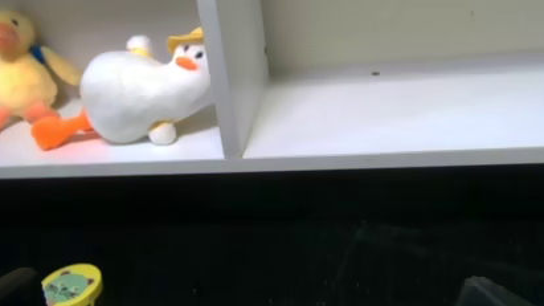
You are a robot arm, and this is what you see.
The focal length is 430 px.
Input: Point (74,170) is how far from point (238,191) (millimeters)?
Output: 166mm.
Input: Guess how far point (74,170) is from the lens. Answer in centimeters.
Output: 33.9cm.
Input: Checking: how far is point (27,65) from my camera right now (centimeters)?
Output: 41.4cm.
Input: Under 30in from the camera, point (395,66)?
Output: Yep.
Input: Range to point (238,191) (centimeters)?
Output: 44.6cm.
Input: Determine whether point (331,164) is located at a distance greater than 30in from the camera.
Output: Nope.
